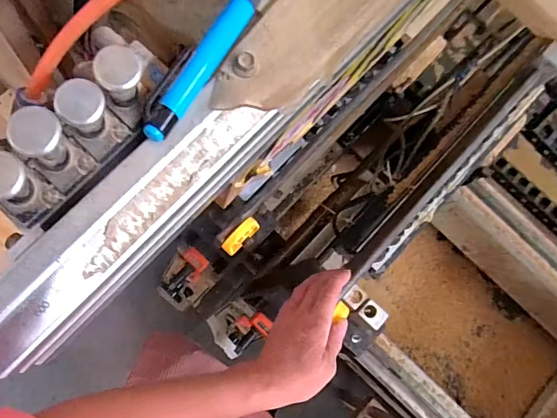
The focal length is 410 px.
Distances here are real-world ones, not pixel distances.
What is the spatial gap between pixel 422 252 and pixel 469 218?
0.223m

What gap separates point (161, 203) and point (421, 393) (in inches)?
43.56

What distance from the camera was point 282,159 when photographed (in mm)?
466

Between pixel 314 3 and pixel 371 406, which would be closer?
pixel 314 3

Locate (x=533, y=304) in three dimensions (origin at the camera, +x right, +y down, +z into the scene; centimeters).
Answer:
(75.5, 30.1, 134.5)

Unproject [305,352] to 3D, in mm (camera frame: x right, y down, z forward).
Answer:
(24, 140, 389)

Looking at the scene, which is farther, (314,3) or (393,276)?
(393,276)

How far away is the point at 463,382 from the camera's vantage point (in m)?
1.405

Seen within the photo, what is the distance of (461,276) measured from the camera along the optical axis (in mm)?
1476

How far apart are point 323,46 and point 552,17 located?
0.438m

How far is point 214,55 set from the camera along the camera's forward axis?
7.73 inches

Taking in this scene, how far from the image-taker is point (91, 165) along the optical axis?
6.88 inches

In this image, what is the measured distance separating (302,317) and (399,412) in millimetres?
947

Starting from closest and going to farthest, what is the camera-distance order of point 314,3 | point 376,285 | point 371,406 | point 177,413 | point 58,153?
point 58,153, point 314,3, point 177,413, point 371,406, point 376,285

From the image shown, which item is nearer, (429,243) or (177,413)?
(177,413)

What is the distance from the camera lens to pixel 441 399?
1.107 meters

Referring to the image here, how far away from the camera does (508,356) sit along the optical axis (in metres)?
1.436

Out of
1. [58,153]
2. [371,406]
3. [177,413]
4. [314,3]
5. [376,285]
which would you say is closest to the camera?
[58,153]

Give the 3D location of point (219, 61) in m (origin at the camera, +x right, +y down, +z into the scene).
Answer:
(-0.029, -0.068, 0.199)

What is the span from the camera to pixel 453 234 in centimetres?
144.7

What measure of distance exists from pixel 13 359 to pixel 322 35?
211 millimetres

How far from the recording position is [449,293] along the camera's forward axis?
1.462 meters

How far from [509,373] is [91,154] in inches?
63.23
